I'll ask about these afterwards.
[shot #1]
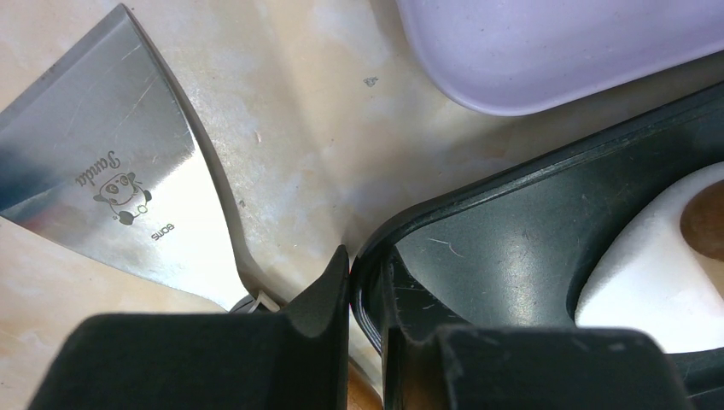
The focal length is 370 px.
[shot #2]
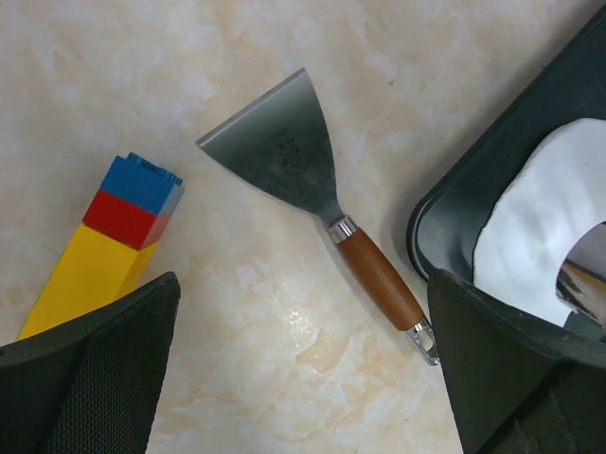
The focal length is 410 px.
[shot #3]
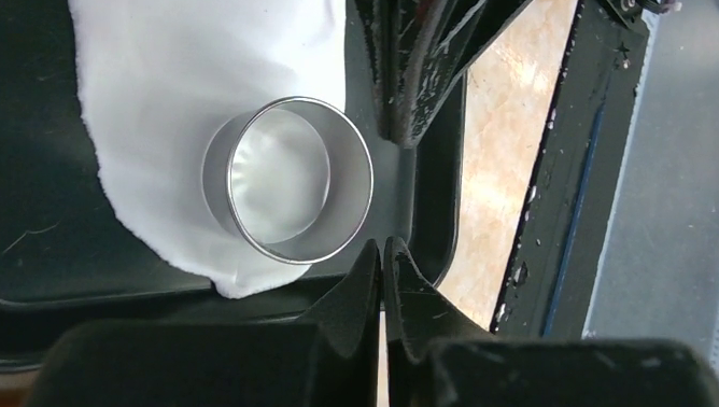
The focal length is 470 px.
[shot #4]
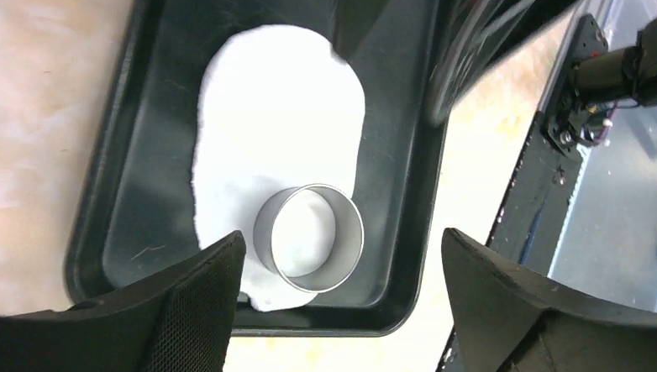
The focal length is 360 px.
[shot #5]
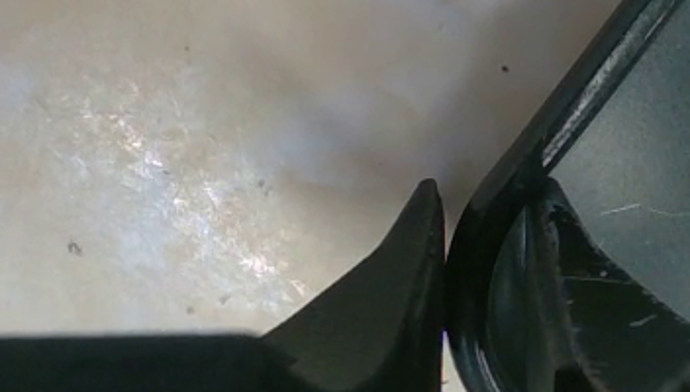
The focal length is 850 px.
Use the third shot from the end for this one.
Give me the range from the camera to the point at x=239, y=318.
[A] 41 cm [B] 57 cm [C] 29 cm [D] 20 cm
[D] 20 cm
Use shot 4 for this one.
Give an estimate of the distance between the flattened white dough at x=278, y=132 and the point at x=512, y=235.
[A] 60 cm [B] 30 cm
[B] 30 cm
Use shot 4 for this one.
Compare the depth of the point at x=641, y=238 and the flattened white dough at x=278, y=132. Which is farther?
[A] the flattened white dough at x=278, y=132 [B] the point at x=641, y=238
[B] the point at x=641, y=238
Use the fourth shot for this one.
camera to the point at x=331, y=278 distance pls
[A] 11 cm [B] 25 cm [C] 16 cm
[B] 25 cm
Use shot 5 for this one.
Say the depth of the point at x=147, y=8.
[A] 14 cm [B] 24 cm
[A] 14 cm
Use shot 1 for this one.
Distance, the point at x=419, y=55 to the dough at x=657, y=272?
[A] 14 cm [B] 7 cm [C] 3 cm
[A] 14 cm
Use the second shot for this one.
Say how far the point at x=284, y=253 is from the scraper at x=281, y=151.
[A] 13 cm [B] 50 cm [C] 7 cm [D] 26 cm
[C] 7 cm
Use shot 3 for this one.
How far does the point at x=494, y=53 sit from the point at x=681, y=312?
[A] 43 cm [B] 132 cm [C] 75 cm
[A] 43 cm
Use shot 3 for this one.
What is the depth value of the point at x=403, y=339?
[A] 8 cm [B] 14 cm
[A] 8 cm
